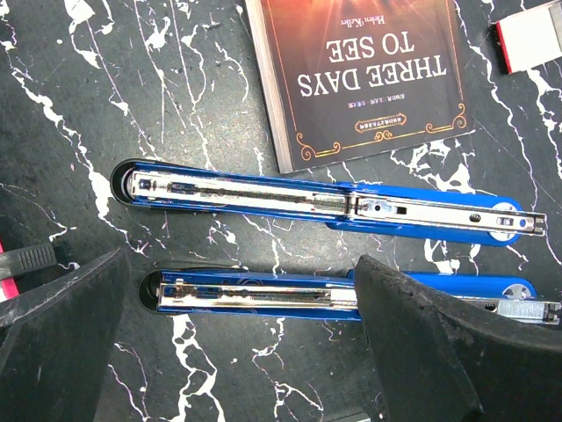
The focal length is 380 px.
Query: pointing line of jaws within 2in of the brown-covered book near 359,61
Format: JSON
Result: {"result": false}
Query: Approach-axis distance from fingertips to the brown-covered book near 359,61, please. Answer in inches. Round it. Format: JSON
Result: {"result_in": 6}
